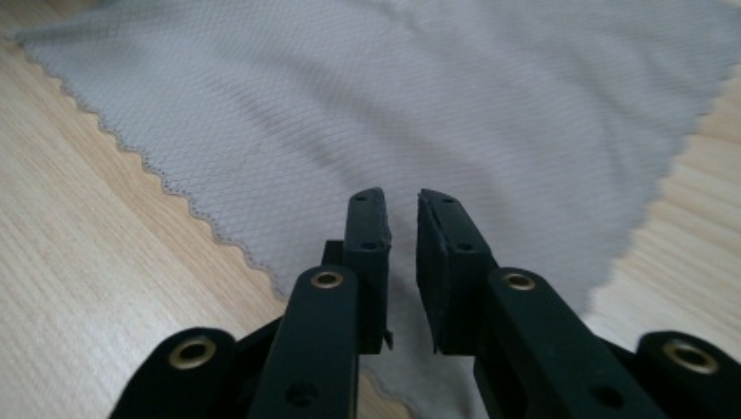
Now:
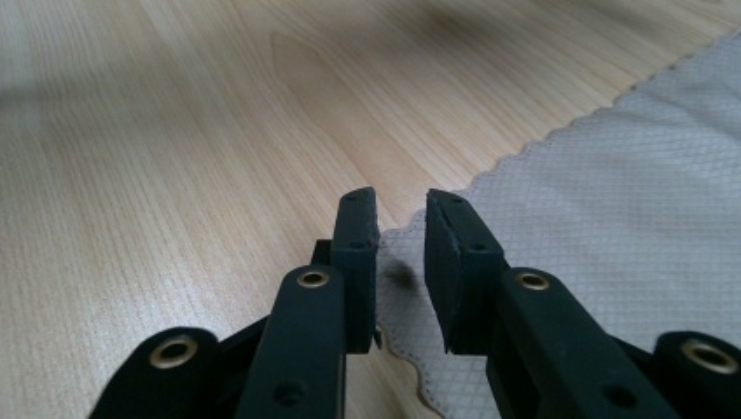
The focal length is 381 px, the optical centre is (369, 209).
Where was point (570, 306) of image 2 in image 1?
on the gripper
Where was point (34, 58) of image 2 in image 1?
out of view
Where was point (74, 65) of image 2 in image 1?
out of view
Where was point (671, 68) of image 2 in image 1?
out of view
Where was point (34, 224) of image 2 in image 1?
out of view
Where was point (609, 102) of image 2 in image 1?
out of view
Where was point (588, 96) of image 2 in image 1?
out of view
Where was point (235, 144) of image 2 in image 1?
out of view
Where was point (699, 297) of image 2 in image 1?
[274, 17]
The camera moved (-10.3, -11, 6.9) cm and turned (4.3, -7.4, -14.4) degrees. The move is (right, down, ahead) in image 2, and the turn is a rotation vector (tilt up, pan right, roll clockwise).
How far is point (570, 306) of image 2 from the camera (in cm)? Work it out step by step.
Match in image 1: it moves with the camera, so can't triangulate
Depth by eye ≈ 6.3 cm
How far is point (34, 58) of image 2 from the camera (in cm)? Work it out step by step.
Match in image 1: out of view, so can't triangulate
Depth by eye ≈ 16.9 cm
